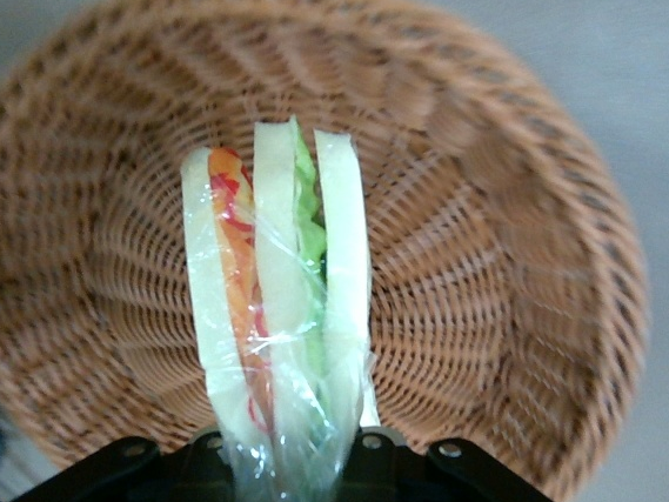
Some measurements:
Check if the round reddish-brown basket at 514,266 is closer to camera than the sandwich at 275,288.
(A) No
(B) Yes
(A)

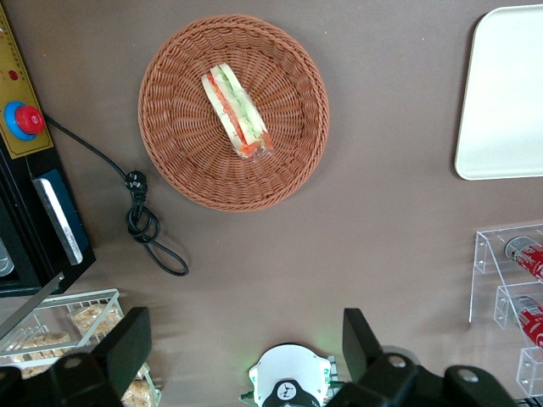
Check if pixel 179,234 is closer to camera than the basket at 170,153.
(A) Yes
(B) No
(B)

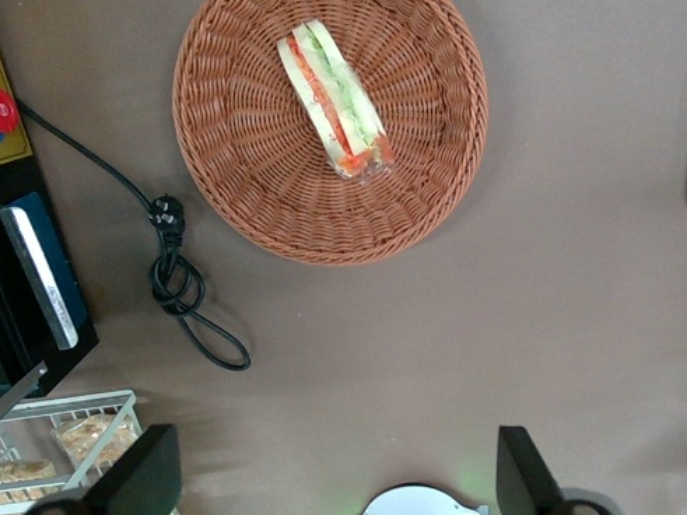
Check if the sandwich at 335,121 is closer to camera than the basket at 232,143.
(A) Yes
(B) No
(A)

